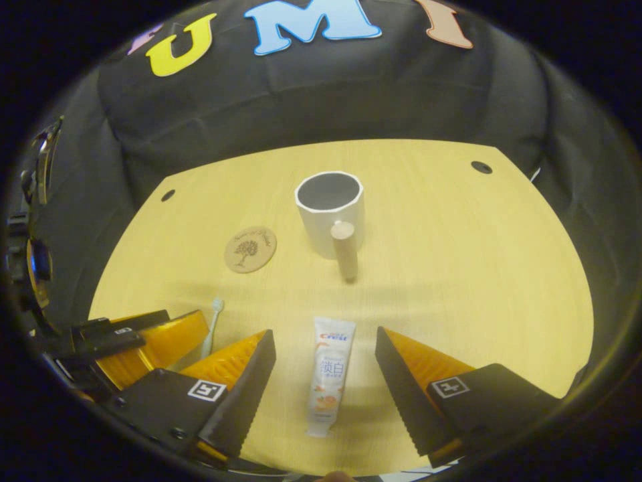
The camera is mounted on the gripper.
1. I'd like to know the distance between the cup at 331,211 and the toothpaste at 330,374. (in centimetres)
Just about 17.9 cm.
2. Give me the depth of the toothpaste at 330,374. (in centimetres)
Looks like 16.2 cm.
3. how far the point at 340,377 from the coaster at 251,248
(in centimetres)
It's about 24.2 cm.
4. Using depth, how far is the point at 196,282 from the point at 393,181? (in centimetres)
Just about 39.8 cm.
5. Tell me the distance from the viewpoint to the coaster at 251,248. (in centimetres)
I'd say 32.3 cm.
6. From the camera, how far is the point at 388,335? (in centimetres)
12.7 cm.
